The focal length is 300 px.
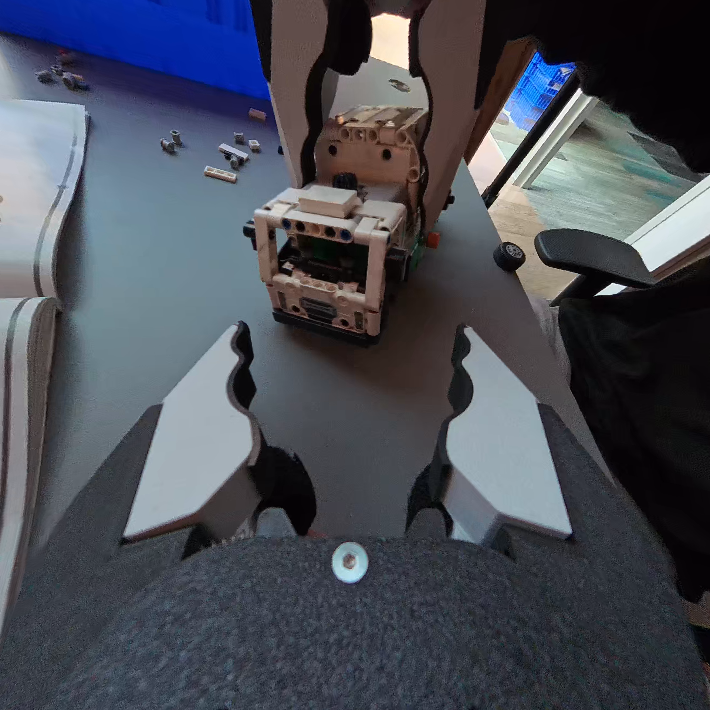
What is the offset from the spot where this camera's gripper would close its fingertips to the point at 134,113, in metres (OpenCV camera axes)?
(-0.189, -0.193, 0.103)

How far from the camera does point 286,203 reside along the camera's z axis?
0.158 m

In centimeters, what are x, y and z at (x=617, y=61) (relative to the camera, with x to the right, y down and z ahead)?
(20.8, -23.3, 23.6)

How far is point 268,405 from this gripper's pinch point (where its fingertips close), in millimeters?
69

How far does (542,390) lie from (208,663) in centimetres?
26.2

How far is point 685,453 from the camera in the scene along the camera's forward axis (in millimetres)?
311

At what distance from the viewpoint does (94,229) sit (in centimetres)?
19.2

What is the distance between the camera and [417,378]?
21.1 centimetres

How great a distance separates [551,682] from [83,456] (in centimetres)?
17.8

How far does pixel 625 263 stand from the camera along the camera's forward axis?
492 mm

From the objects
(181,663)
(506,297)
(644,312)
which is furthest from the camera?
(644,312)

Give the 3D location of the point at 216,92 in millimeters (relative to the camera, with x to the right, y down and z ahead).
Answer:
(-142, -270, 306)

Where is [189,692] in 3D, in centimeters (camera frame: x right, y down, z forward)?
(-2.1, 4.3, 3.8)

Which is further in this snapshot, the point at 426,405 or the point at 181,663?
the point at 426,405

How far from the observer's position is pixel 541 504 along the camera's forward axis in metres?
0.062

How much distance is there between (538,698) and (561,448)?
51mm

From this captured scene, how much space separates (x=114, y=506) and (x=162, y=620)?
2.9 centimetres

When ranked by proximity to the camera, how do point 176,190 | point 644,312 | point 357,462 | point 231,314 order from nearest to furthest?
point 357,462
point 231,314
point 176,190
point 644,312

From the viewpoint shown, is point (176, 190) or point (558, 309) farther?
point (558, 309)

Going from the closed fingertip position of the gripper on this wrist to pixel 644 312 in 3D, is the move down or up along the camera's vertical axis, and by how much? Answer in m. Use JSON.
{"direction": "up", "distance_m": 0.042}

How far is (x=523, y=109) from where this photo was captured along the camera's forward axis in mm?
2923

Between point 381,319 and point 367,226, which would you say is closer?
point 367,226

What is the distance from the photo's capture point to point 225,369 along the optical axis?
0.101 metres

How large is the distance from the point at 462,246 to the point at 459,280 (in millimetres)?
50

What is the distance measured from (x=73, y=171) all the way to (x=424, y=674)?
12.22 inches

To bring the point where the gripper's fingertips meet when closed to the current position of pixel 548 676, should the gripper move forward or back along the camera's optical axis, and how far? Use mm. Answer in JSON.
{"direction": "back", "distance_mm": 114}

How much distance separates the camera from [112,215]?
0.201 meters
